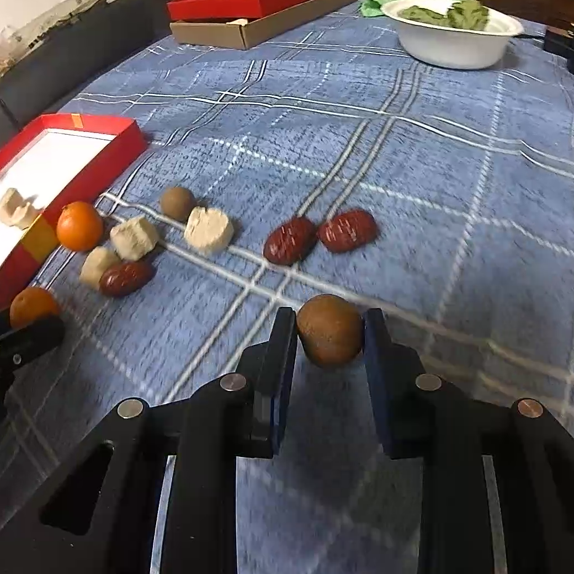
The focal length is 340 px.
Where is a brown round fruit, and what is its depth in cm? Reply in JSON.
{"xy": [330, 323], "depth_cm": 11.0}
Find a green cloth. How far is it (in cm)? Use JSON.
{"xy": [370, 9], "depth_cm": 43.9}
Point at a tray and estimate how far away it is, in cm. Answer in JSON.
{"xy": [195, 6], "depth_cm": 41.9}
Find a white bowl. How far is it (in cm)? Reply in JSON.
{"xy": [462, 49], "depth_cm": 26.2}
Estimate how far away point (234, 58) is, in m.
0.378
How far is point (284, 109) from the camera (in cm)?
26.4
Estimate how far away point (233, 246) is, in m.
0.178
